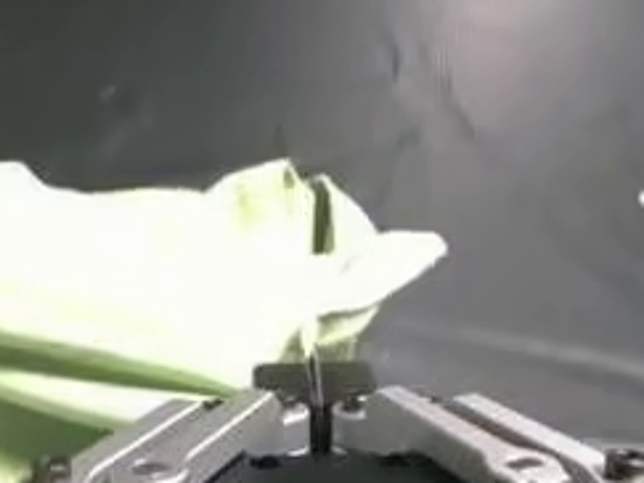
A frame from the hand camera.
The scene depth at the spot at [457, 274] is 34.0cm.
The spot at [520, 141] appears at a camera distance of 40.9cm.
Of the spot at [454, 41] and the spot at [457, 380], the camera is closer to the spot at [457, 380].
The camera sees the spot at [412, 46] at a depth of 45.1cm.
Of the pair the spot at [443, 131] and the spot at [247, 266], the one farther out is the spot at [443, 131].
The Euclidean distance from the spot at [520, 141] to the spot at [457, 380] measures 14.7cm.
